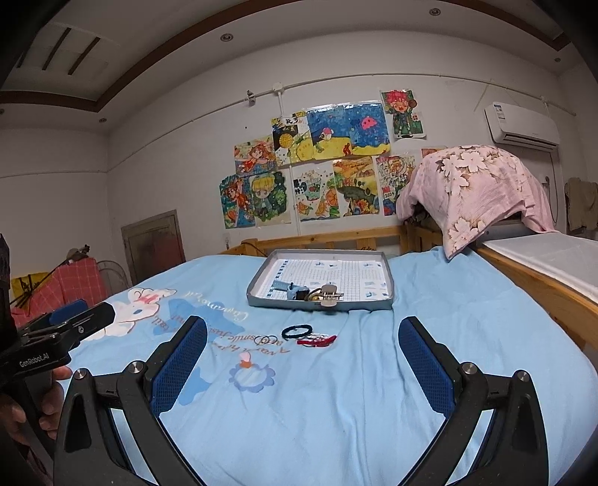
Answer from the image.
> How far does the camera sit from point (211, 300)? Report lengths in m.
Maybe 0.549 m.
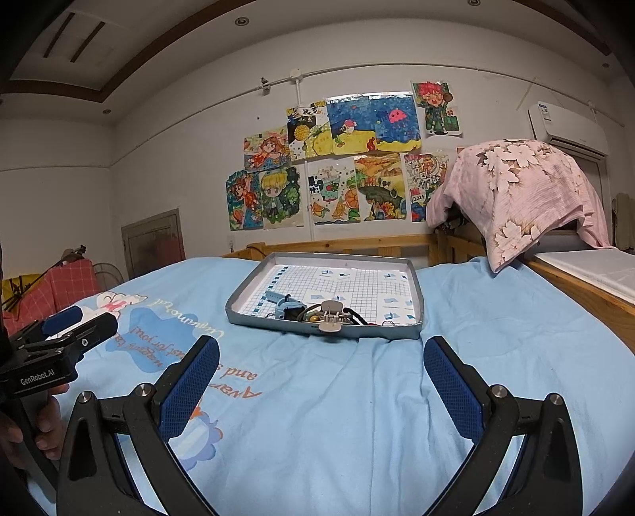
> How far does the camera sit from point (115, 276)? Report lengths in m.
Maybe 1.662 m.
